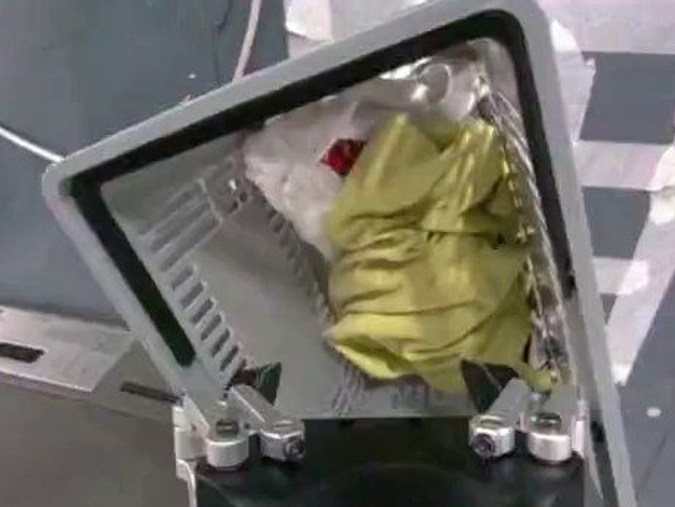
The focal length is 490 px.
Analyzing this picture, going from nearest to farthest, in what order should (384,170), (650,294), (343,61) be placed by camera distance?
(343,61), (384,170), (650,294)

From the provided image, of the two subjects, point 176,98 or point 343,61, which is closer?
point 343,61

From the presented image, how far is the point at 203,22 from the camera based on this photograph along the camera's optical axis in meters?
0.540

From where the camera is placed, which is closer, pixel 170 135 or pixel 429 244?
pixel 170 135

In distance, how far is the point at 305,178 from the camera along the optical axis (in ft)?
1.620

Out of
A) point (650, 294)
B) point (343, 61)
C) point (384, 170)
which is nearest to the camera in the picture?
point (343, 61)

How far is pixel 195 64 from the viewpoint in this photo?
0.564m

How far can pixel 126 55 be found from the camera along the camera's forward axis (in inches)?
22.68

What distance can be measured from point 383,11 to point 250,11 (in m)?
0.142

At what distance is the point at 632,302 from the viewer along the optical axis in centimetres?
61.4

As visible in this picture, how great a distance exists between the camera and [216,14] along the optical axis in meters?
0.532

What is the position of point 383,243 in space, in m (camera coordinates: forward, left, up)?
(0.474, -0.045, 0.010)

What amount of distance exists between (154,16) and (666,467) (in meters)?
0.952

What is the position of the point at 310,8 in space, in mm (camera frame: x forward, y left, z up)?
(515, 27, 257)

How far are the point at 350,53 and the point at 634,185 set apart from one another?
446 mm

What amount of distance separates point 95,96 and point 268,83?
448 millimetres

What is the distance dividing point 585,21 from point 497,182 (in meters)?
0.187

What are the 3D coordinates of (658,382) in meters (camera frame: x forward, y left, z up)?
(0.664, -0.452, -0.181)

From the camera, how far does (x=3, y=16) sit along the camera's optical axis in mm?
581

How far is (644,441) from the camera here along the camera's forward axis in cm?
71.8

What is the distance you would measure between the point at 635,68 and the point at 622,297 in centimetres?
28.5

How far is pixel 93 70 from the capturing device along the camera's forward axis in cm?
59.3

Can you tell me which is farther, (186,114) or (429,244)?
(429,244)
